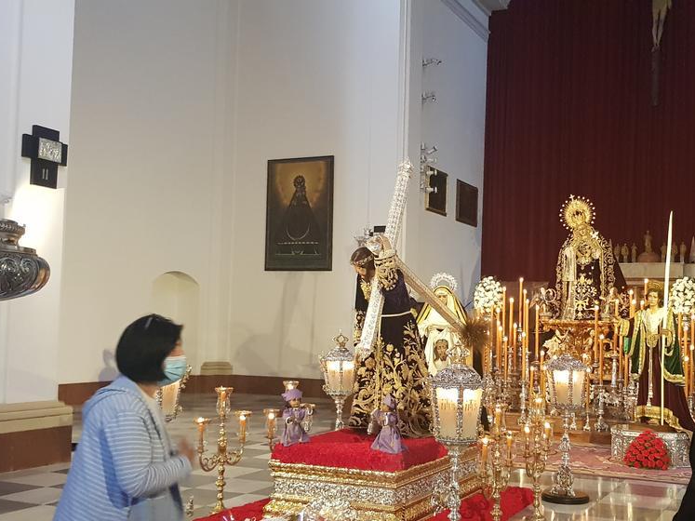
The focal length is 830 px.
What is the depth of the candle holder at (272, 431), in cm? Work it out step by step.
Endpoints: (272, 408), (272, 449)
True size: about 31.7 cm
Apparent size = 449 - 408 = 41 px
Distance from the camera = focal length * true size / apparent size = 830 * 31.7 / 41 = 641.7 cm
